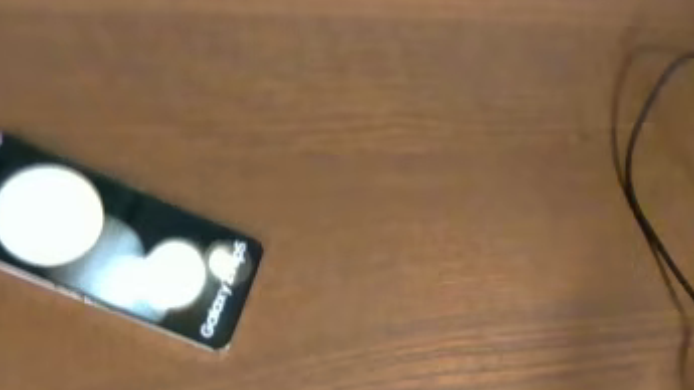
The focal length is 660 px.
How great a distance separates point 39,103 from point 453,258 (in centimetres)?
27.4

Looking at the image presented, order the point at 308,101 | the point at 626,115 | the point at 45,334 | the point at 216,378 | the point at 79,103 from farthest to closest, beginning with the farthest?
the point at 626,115 > the point at 308,101 > the point at 79,103 > the point at 216,378 > the point at 45,334

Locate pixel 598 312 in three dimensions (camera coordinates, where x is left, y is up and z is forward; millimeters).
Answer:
(-175, -83, 459)

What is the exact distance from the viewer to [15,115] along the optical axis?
1.211 ft

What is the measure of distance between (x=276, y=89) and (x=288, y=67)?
0.020 m

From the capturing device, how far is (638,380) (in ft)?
1.476

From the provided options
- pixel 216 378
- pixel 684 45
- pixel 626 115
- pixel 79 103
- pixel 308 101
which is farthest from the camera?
pixel 684 45

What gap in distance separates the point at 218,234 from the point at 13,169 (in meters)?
0.117

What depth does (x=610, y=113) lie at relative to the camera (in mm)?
536

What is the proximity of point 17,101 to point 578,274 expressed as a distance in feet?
1.251

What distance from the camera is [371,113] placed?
0.456 meters

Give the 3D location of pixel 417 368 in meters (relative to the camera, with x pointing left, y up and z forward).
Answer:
(-0.043, -0.107, 0.396)

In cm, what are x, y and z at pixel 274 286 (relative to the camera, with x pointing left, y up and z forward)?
(4.3, -5.5, 38.4)

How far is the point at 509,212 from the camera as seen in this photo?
46.5 centimetres

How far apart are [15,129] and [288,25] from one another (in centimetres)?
19.2

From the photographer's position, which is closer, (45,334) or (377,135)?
(45,334)

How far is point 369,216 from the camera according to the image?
0.425m

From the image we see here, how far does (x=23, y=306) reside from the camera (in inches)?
13.05

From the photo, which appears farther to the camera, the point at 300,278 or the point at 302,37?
the point at 302,37

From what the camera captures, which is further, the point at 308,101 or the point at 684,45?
the point at 684,45

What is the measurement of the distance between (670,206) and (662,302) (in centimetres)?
8.3

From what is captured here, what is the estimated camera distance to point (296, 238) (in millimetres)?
401

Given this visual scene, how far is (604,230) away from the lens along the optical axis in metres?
0.489
